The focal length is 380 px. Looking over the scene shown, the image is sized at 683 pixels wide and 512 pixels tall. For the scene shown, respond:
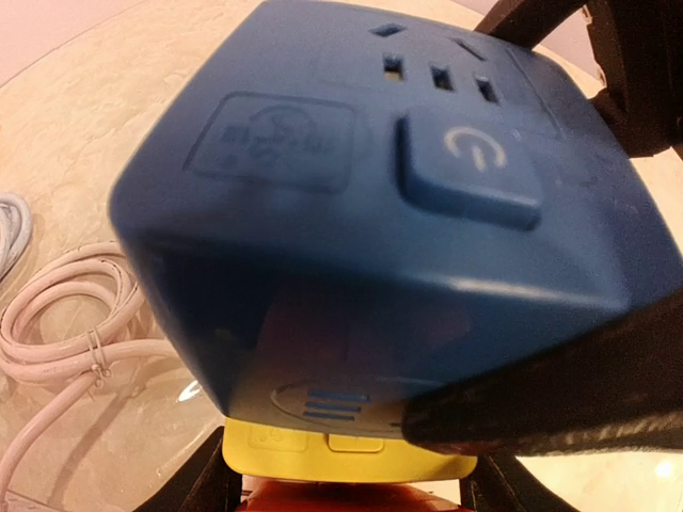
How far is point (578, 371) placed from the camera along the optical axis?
0.031 meters

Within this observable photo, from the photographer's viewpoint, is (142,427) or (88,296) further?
(88,296)

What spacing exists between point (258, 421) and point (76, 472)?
14.4cm

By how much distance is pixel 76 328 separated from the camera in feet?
0.534

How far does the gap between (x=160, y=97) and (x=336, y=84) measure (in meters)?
0.280

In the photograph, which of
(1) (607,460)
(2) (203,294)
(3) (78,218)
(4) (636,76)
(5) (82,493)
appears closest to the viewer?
(2) (203,294)

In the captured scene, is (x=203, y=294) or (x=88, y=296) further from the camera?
(x=88, y=296)

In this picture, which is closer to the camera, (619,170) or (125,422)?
(619,170)

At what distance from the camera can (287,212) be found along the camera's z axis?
0.030 m

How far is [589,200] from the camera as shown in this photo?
0.122 ft

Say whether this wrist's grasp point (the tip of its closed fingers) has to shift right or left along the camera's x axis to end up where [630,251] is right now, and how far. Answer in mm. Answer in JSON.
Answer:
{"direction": "right", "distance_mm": 31}

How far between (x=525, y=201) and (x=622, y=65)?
67 millimetres

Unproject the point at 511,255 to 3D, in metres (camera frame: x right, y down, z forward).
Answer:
(0.015, 0.000, 0.031)

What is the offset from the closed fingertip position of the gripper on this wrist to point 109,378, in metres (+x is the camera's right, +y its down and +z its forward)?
(-0.115, 0.009, 0.060)

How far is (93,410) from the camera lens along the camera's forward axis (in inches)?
5.70

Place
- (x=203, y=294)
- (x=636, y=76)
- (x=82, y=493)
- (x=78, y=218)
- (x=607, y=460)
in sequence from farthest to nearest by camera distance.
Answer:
(x=78, y=218) → (x=607, y=460) → (x=82, y=493) → (x=636, y=76) → (x=203, y=294)

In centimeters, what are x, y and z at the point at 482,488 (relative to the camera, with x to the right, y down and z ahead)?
(3.2, 5.2, 7.0)

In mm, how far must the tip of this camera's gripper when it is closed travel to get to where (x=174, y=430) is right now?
99

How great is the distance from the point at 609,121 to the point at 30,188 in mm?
317

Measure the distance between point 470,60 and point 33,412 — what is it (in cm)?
22.6

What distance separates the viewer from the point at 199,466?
0.067 m

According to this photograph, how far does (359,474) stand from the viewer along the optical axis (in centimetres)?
7.2

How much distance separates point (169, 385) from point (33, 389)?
3.21 inches

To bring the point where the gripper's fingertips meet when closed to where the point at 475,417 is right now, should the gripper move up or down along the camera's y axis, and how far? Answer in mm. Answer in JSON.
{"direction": "up", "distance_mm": 33}

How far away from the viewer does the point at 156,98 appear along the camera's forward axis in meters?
0.256

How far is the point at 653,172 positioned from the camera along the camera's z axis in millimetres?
313

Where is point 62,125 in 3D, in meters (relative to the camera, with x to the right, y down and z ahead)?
(-0.226, -0.107, 0.234)
